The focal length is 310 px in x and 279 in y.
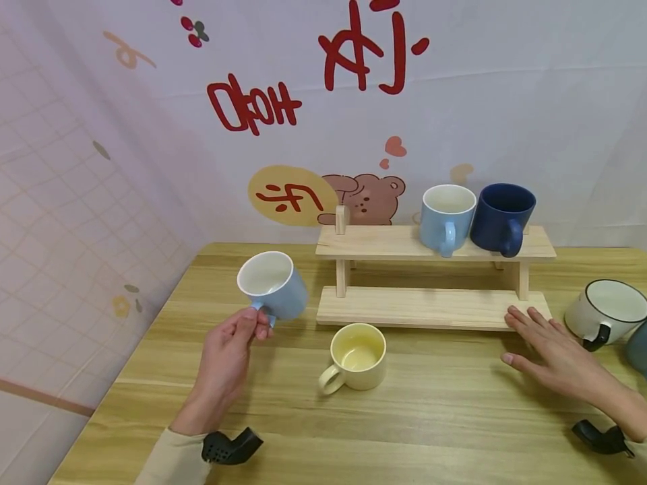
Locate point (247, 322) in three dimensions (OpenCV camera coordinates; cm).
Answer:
(-9.7, 11.6, 42.5)

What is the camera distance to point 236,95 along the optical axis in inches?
19.18

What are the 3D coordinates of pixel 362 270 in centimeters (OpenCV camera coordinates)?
(8.4, 6.8, 67.5)

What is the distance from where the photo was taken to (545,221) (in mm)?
590

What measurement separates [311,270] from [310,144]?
0.958 feet

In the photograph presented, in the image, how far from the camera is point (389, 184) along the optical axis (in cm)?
58.7

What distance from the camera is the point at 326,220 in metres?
0.680

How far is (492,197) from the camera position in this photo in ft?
1.446

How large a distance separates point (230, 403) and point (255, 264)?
0.628ft

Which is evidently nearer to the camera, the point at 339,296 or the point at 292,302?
the point at 292,302

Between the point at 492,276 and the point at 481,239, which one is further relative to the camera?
the point at 492,276

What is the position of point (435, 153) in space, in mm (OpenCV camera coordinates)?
(194, -174, 529)

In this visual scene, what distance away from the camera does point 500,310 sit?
1.630 ft

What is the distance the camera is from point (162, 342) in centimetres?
62.6

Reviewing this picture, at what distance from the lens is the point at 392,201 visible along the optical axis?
2.030 feet

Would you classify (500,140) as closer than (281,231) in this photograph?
Yes

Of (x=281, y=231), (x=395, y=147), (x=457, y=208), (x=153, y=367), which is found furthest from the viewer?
(x=281, y=231)

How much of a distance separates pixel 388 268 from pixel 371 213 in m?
0.132

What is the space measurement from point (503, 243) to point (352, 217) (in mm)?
310

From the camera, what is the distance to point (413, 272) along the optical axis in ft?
2.060

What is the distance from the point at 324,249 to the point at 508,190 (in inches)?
12.27

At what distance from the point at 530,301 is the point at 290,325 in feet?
1.412

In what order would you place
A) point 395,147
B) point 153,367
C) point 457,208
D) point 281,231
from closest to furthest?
point 457,208, point 395,147, point 153,367, point 281,231
